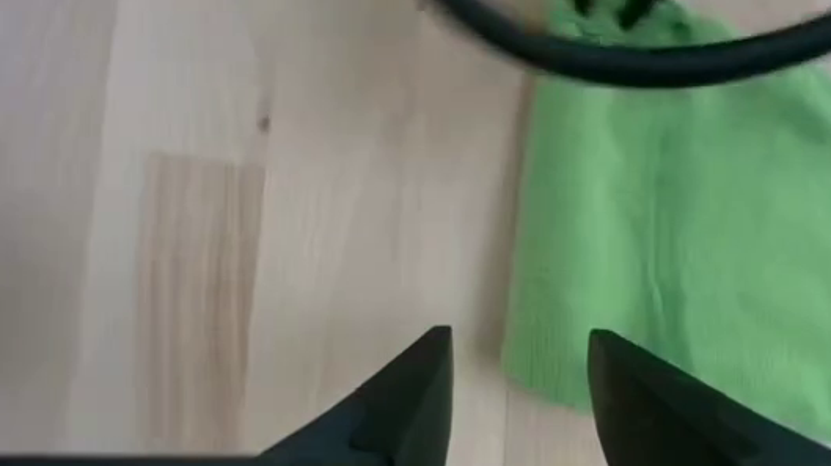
What is the forward (approach-axis) distance from the jaw tips to the green towel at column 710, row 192? Answer in cm. Round it. Tell me briefly. -> Approximately 14 centimetres.
How far apart sideways are the gripper tips and the green towel, and in what direction? Answer in cm. Round it. Reply in plain English. -> 10 centimetres to the right to line up with the green towel.
